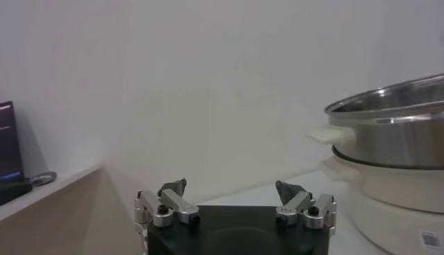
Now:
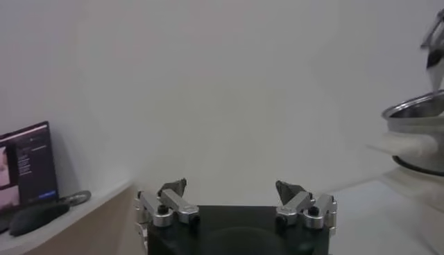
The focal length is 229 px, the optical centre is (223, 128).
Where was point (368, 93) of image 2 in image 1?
[327, 88]
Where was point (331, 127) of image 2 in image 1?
[292, 118]
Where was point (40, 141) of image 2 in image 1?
[4, 121]
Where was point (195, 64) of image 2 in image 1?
[166, 51]
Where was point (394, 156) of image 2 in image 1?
[332, 146]
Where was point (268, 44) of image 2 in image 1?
[236, 36]
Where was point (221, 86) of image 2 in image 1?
[190, 75]
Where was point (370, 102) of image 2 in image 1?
[328, 97]
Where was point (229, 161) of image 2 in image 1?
[196, 146]
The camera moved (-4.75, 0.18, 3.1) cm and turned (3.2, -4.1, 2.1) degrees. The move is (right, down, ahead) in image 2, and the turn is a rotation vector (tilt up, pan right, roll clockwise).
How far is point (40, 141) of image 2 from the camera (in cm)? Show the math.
Match in image 1: (4, 121)
Lens distortion: small
Without the rotation = (4, 121) rotated by (-3.2, 4.1, -2.1) degrees = (33, 141)
Disparity in x = 33 - 40 = -7 px, too small to triangulate
Estimated depth ≈ 71.1 cm
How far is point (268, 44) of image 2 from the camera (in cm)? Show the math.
Match in image 1: (236, 36)
Lens distortion: small
Without the rotation = (236, 36) rotated by (-3.2, 4.1, -2.1) degrees = (249, 49)
Disparity in x = 249 - 268 = -19 px
Pixels from centre = 249 - 223 = 26 px
Depth = (focal length * move right - pixels from centre * move ahead) / disparity = (229 * (-4.75) - 26 * 3.1) / (-19) = (-1087.75 - 80.6) / (-19) = -1168.35 / (-19) = 61.5 cm
